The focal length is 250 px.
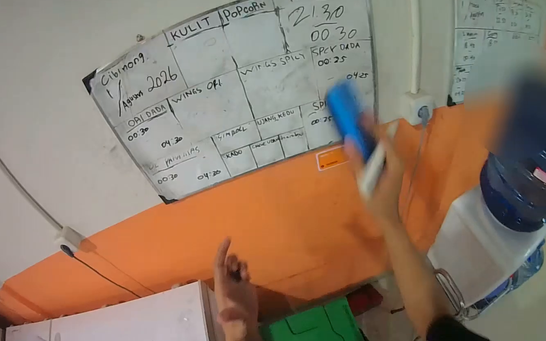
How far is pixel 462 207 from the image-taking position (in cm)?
58.1

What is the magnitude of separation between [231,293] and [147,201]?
1.291 ft

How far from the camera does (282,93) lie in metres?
0.52

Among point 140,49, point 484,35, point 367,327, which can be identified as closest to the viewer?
point 140,49

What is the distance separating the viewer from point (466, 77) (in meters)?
0.55

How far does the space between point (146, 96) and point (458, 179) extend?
115.8cm

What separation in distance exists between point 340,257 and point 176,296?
729 millimetres

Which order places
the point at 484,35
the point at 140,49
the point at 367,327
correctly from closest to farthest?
the point at 140,49
the point at 484,35
the point at 367,327

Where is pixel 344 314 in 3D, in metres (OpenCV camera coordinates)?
(0.281, 0.574, 0.855)

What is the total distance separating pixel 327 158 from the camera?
66.9 centimetres

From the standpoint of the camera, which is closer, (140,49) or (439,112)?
(140,49)

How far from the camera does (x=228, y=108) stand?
0.52m

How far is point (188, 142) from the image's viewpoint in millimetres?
545

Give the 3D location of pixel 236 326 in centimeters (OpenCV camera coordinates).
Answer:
(-5.5, 21.5, 29.8)

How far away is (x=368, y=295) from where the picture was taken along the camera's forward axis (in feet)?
4.63

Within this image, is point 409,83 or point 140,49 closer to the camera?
point 140,49

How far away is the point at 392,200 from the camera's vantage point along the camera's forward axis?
0.33m

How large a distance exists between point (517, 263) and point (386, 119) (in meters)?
0.61

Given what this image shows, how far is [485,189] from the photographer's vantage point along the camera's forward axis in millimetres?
492

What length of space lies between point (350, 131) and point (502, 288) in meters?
0.99

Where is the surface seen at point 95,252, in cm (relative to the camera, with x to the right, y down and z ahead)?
(-63.2, 26.1, 68.4)

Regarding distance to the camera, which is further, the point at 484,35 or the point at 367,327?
the point at 367,327

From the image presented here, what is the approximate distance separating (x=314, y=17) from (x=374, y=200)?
363mm
